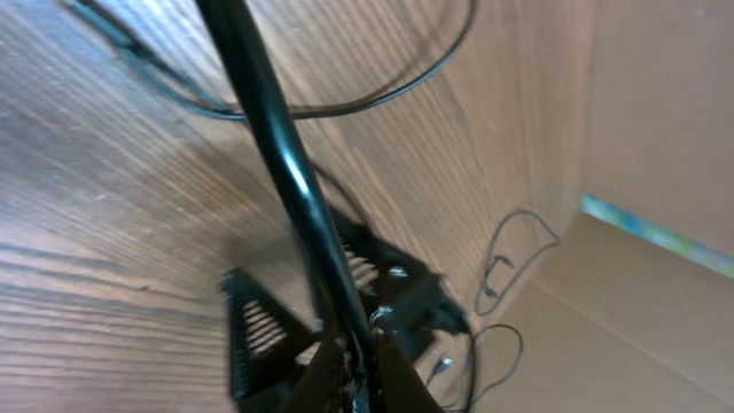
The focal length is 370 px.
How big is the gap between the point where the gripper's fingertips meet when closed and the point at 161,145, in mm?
175

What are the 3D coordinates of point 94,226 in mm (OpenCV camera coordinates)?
(-151, 11, 204)

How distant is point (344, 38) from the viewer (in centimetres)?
25.6

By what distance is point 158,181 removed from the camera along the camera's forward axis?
0.708 ft

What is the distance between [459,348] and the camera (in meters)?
0.741

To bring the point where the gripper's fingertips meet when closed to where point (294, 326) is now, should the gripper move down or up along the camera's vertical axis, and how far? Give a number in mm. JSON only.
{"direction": "down", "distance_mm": 47}

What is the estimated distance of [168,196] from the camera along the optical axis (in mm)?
223

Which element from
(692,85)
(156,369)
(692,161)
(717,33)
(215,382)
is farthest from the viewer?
(692,161)

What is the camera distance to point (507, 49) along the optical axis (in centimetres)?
39.0

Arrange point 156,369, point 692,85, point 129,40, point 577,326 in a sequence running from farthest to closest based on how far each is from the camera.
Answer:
point 577,326 > point 692,85 > point 156,369 > point 129,40

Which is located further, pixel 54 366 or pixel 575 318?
pixel 575 318

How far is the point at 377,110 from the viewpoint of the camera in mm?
307

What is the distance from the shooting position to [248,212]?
0.267 metres

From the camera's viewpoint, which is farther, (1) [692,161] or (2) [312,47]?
(1) [692,161]

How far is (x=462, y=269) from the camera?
1.885 ft

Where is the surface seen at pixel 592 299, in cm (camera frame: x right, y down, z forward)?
(48.6, 20.1, 80.2)

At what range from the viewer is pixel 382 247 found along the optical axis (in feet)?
0.641

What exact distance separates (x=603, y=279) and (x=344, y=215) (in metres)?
0.737

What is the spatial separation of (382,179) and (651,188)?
61.0 centimetres

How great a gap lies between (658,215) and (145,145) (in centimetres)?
87.6

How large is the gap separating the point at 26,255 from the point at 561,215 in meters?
0.848

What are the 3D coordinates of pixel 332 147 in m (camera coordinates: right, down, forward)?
(-0.028, -0.047, 0.292)

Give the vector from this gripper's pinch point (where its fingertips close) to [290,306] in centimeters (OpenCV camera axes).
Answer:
(-7.0, 5.8, 24.9)

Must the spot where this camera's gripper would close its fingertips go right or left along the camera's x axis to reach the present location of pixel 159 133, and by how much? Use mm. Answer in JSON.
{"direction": "left", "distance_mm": 114}

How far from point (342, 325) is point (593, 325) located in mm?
873

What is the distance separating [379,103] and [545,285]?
0.732 meters

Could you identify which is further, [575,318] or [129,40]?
[575,318]
